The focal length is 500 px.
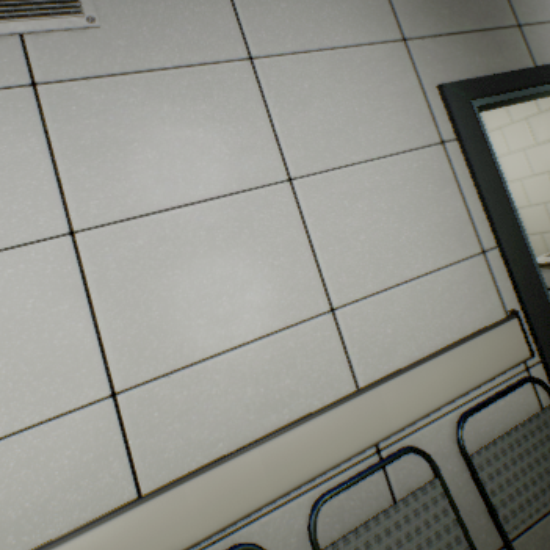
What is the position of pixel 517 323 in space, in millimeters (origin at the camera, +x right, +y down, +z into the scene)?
(943, 167, 2286)

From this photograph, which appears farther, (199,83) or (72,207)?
(199,83)

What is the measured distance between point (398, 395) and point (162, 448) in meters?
0.85

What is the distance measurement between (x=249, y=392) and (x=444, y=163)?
1.29 metres

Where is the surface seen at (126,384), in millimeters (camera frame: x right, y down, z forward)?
(-446, 317, 1497)

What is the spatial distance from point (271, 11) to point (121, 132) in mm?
838

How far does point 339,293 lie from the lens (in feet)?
6.28

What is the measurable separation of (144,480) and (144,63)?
1.31 m

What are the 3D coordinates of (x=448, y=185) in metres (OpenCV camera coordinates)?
(0.72, -0.39, 2.25)

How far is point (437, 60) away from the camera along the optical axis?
2313 mm

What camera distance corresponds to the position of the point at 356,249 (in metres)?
1.97

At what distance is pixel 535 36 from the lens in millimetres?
2692

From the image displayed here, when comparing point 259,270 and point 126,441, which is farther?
point 259,270

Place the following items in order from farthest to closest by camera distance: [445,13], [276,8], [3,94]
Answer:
[445,13] → [276,8] → [3,94]

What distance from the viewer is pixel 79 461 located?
1418mm

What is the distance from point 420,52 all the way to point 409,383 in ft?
4.63

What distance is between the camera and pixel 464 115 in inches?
91.4

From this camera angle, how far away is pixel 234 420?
167 cm

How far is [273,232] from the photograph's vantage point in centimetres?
180

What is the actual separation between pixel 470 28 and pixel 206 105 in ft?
4.99

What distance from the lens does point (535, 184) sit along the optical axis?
15.6 feet

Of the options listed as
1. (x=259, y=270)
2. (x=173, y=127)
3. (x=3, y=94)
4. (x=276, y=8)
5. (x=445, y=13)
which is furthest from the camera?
(x=445, y=13)
